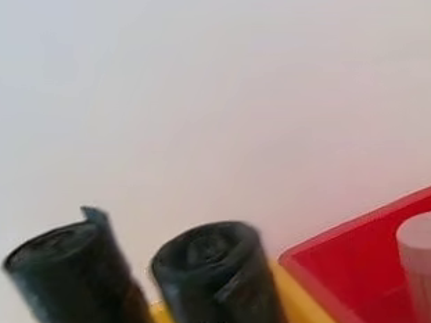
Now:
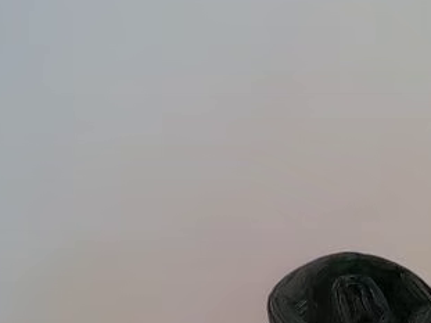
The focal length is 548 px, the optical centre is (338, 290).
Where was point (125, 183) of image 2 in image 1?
[161, 53]
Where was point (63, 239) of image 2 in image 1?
[114, 102]
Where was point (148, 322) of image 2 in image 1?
[192, 180]
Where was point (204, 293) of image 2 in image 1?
[239, 156]
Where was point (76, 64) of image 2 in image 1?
out of view
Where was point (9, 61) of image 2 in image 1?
out of view
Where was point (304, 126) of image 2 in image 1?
out of view
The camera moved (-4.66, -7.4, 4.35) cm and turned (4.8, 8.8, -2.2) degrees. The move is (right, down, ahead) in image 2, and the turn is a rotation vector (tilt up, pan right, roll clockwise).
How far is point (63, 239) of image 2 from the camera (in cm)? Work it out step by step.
Same point in image 1: (114, 102)
Lens distortion: small
With the camera's turn undone = (114, 102) rotated by (-4.8, -8.8, 2.2) degrees = (23, 129)
Shift in y = 129 - 239 = -110 px
Pixels from centre = 129 - 290 = -161 px
Depth = (focal length * move down - pixels from centre * move ahead) / shift = (548 * (-7.4) - (-161) * 4.35) / (-110) = (-4055.2 - (-700.35)) / (-110) = -3354.85 / (-110) = 30.5 cm
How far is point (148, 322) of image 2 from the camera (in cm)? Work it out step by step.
Same point in image 1: (192, 180)
Lens distortion: small
With the camera's turn undone = (192, 180) rotated by (-4.8, -8.8, 2.2) degrees = (104, 215)
Shift in y = 215 - 322 = -107 px
Pixels from centre = 215 - 290 = -75 px
Depth = (focal length * move down - pixels from centre * move ahead) / shift = (548 * (-7.4) - (-75) * 4.35) / (-107) = (-4055.2 - (-326.25)) / (-107) = -3728.95 / (-107) = 34.9 cm
